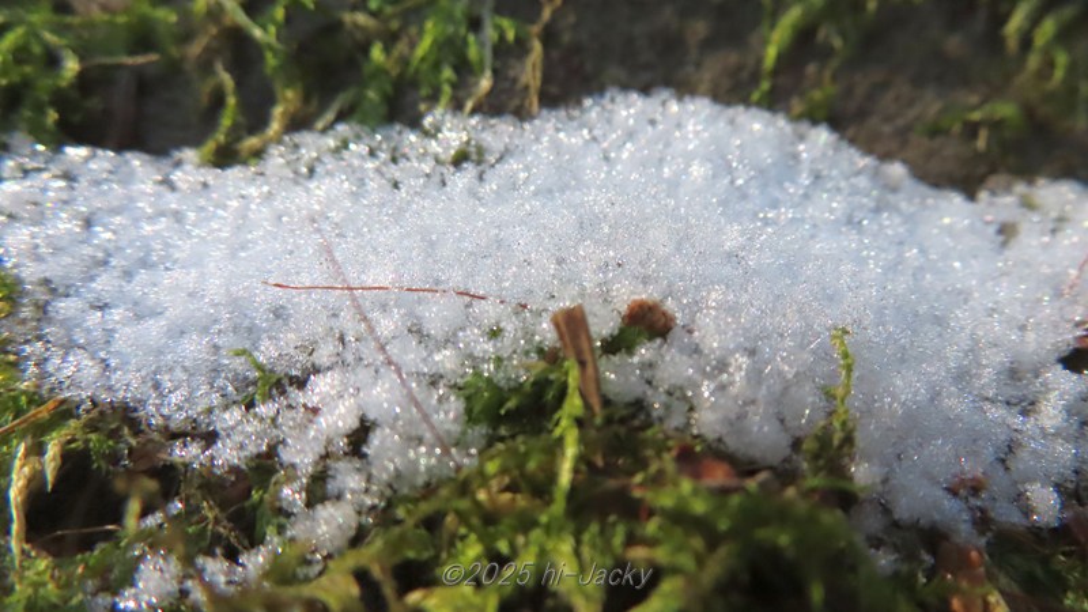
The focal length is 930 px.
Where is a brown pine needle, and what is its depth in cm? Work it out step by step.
Pixel: (395, 289)
Opposite edges: (261, 283), (528, 305)
Span in pixels = sqrt((528 - 261)^2 + (305 - 283)^2) = 268 px
True span: about 3.9 cm
Distance from the camera = focal length * true span / span in pixels = 930 * 3.9 / 268 = 13.5 cm
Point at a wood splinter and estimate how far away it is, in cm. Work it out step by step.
Pixel: (580, 352)
Opposite edges: (566, 309), (599, 415)
Span in pixels = sqrt((599 - 566)^2 + (415 - 309)^2) = 111 px
True span: about 1.5 cm
Distance from the camera = focal length * true span / span in pixels = 930 * 1.5 / 111 = 12.6 cm
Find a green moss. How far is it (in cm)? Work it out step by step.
Pixel: (837, 425)
Opposite edges: (827, 478), (847, 329)
Span in pixels = sqrt((847 - 827)^2 + (478 - 329)^2) = 150 px
True span: about 1.9 cm
Distance from the camera = focal length * true span / span in pixels = 930 * 1.9 / 150 = 11.8 cm
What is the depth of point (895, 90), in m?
0.18
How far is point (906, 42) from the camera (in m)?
0.18
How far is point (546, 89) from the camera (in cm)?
17.9
